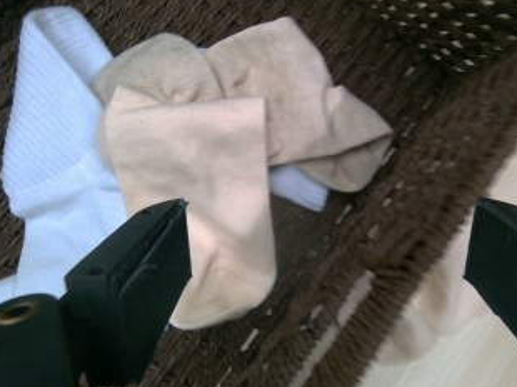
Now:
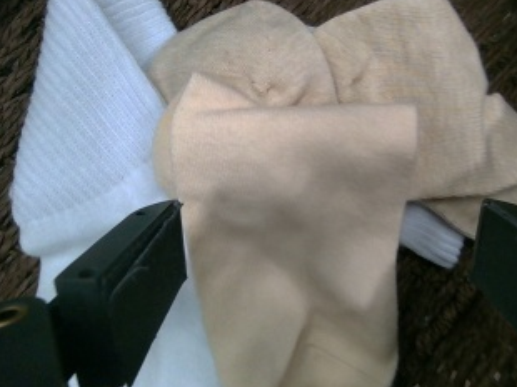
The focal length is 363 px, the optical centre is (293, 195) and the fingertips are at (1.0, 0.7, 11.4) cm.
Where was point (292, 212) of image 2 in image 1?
[190, 171]
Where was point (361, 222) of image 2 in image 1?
[238, 176]
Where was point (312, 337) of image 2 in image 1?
[220, 263]
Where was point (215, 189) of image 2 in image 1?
[138, 159]
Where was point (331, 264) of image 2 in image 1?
[221, 206]
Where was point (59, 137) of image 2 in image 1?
[32, 133]
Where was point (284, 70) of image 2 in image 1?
[181, 80]
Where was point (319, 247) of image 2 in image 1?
[212, 195]
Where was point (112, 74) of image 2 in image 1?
[66, 89]
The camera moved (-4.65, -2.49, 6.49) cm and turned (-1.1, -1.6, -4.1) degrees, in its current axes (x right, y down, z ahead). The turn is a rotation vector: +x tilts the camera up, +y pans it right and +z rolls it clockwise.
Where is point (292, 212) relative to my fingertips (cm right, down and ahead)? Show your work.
Same point in image 1: (190, 171)
Lens distortion: small
With the camera's turn undone = (190, 171) rotated by (1.1, 1.6, 4.1) degrees = (203, 157)
Parallax in x = 203 − 292 = -89 px
Pixels from centre = 203 − 293 = -90 px
Depth = (focal length × move right − pixels from centre × move ahead) / parallax = (363 × (-4.65) − (-90) × 6.49) / (-89) = (-1687.95 − (-584.1)) / (-89) = -1103.85 / (-89) = 12.4 cm
Right of the camera = (x − centre x) × depth / focal length = (292 − 293) × 12.4 / 363 = 0.0 cm
Down from the camera = (y − centre y) × depth / focal length = (212 − 195) × 12.4 / 363 = 0.6 cm
Offset = (right, down, depth) − fingertips = (0.0, 0.6, 12.4) − (1.0, 0.7, 11.4) = (-1.0, -0.1, 1.0) cm
Would the fingertips close on that exact spot? maybe
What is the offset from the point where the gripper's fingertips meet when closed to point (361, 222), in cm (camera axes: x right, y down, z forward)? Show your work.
Same point in image 1: (238, 176)
Lens distortion: small
With the camera's turn undone = (238, 176) rotated by (1.1, 1.6, 4.1) degrees = (250, 166)
Parallax in x = 250 − 361 = -111 px
Pixels from centre = 250 − 293 = -43 px
Depth = (focal length × move right − pixels from centre × move ahead) / parallax = (363 × (-4.65) − (-43) × 6.49) / (-111) = (-1687.95 − (-279.07)) / (-111) = -1408.88 / (-111) = 12.7 cm
Right of the camera = (x − centre x) × depth / focal length = (361 − 293) × 12.7 / 363 = 2.4 cm
Down from the camera = (y − centre y) × depth / focal length = (222 − 195) × 12.7 / 363 = 0.9 cm
Offset = (right, down, depth) − fingertips = (2.4, 0.9, 12.7) − (1.0, 0.7, 11.4) = (1.4, 0.2, 1.3) cm
Would the fingertips close on that exact spot? maybe
